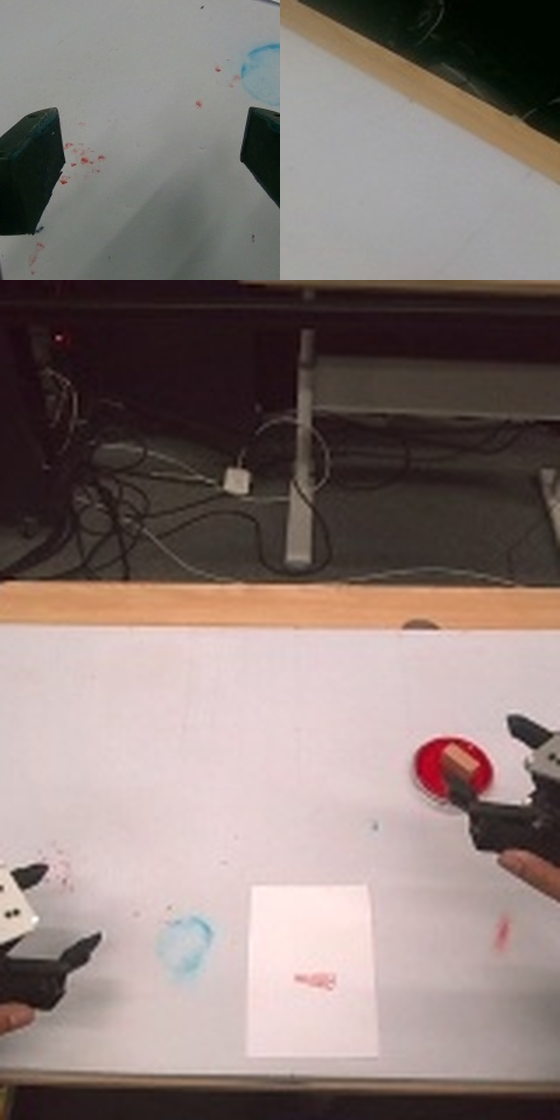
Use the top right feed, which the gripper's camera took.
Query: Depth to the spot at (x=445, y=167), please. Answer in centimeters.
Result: 38.0 cm.
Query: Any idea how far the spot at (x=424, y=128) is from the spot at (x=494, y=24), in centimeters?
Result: 145.9 cm.
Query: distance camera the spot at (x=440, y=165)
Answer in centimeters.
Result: 38.0 cm.
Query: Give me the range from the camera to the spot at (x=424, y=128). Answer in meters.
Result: 0.416 m.
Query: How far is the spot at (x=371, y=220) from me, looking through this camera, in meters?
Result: 0.310 m.
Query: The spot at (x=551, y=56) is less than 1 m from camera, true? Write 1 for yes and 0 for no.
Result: 0
